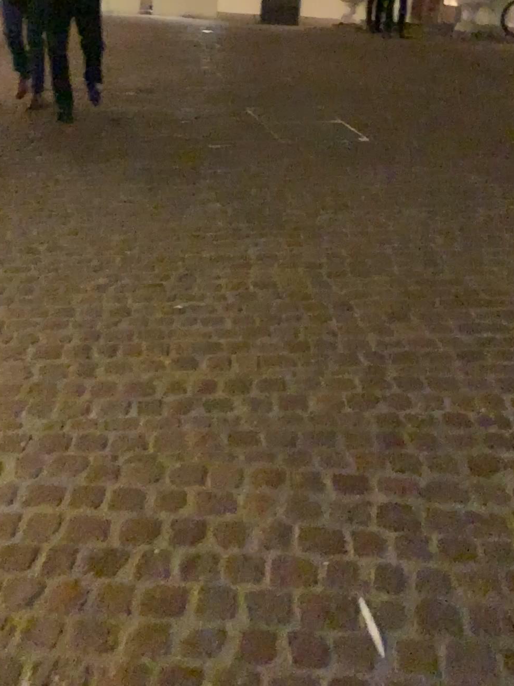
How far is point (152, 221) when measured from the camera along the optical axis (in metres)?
4.06

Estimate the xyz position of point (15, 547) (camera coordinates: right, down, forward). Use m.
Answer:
(-0.56, 0.47, 1.98)

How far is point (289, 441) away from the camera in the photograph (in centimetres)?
240

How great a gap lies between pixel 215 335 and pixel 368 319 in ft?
1.94

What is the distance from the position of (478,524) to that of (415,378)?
73 centimetres

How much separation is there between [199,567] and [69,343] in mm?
1215

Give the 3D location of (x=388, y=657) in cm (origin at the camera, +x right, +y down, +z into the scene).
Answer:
(26, 63, 172)

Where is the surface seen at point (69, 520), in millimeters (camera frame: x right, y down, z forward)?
(-456, 430, 2073)

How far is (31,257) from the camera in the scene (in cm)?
362

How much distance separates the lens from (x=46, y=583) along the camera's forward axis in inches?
74.1

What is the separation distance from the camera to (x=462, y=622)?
1814 millimetres

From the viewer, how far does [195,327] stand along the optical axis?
3.04 m

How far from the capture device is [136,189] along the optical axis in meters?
4.50

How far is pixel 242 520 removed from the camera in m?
2.09

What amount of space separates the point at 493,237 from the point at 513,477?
6.45ft

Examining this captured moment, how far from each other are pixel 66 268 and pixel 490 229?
206 cm

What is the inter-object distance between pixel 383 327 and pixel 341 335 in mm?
184

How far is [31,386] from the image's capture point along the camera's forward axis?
2.64 metres
